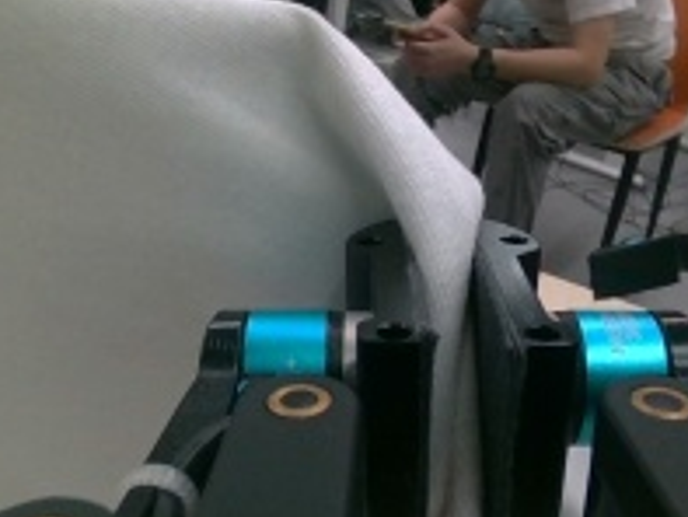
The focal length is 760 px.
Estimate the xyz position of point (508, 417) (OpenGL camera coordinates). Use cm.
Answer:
(1.9, -1.8, -8.6)

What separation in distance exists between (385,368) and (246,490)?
0.03 meters

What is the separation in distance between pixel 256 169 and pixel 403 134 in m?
0.03

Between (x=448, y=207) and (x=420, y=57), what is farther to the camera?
(x=420, y=57)

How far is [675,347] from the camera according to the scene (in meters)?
0.08

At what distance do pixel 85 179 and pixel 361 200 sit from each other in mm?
49

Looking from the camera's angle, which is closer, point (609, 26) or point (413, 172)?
point (413, 172)

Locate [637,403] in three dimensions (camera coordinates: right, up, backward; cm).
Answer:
(2.8, -1.4, -7.0)

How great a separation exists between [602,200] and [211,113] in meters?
2.65

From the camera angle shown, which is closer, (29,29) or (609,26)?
(29,29)

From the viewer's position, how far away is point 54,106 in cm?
12.9

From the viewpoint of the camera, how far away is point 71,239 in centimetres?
13.8

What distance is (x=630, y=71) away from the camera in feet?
5.40

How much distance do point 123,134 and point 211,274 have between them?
0.03 m

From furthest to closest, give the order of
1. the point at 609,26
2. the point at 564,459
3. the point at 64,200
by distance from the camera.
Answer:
the point at 609,26 > the point at 64,200 > the point at 564,459

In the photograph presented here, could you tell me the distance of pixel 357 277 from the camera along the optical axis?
10.6 cm

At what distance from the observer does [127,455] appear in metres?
0.15

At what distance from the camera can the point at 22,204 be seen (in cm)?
13.8

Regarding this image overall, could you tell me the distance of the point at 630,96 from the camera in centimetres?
164.7

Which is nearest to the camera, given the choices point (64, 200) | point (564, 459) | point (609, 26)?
point (564, 459)

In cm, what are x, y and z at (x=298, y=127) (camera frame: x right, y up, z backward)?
(-0.7, 2.1, -12.0)

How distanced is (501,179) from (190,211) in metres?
1.55

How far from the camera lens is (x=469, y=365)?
0.10 m
